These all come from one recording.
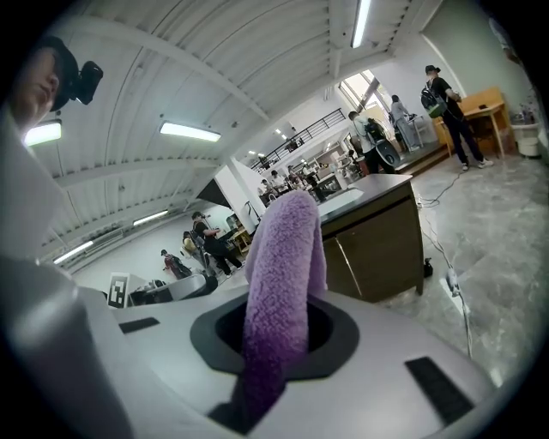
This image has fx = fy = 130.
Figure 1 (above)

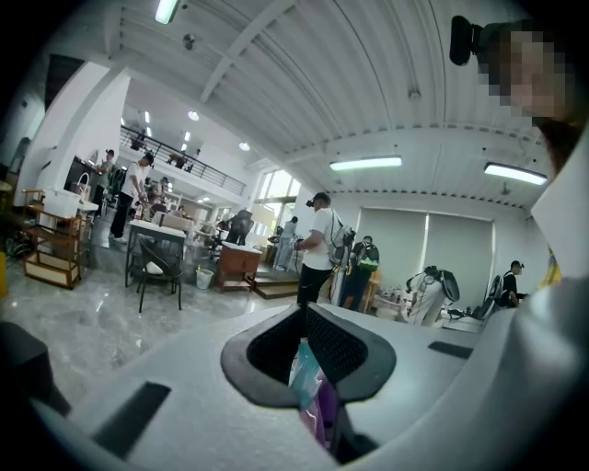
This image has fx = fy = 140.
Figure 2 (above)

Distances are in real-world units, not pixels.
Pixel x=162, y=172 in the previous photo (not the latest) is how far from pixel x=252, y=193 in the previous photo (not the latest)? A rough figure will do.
2.3 m
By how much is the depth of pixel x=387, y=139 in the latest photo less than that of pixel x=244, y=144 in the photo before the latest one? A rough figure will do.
1.5 m
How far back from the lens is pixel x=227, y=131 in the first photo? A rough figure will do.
2.6 m
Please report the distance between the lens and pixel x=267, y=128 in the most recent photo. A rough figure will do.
2.1 m
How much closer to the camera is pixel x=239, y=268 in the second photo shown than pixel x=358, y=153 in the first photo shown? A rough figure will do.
0.5 m
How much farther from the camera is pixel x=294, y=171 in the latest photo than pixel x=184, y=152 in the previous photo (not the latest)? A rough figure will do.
0.8 m
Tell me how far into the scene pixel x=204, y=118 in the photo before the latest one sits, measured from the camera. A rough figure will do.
1.8 m
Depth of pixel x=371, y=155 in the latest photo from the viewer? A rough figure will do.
2.1 m
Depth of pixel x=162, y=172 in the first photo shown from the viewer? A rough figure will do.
2.3 m
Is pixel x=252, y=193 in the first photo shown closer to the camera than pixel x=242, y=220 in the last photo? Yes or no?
no
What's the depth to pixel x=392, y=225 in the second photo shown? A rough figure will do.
3.2 m
